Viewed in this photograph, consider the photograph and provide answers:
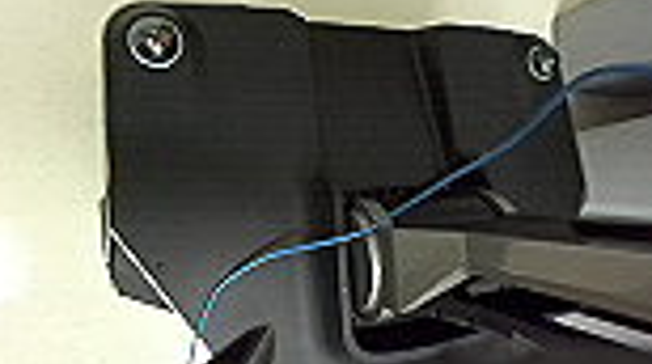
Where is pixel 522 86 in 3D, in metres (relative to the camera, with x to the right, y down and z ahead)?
(0.291, -0.141, 0.567)

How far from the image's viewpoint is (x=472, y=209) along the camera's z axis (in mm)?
400

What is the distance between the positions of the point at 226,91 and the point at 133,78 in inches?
3.72

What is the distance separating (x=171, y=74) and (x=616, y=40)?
94.0 cm

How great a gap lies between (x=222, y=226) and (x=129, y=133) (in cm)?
13.5

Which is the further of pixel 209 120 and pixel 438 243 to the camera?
pixel 209 120

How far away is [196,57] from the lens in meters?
0.423

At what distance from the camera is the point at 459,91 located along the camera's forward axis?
52.8cm

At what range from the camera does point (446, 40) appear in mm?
537

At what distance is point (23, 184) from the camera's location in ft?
1.988

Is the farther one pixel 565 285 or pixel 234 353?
pixel 565 285

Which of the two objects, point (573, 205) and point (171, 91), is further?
point (573, 205)

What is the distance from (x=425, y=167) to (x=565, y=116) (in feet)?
0.834

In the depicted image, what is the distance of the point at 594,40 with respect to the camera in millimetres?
890

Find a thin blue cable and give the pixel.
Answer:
(417, 196)

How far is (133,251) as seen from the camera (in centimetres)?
38.0

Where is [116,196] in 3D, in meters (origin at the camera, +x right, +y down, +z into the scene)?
(-0.209, 0.015, 0.384)

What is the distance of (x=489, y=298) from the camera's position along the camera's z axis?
1.062 feet
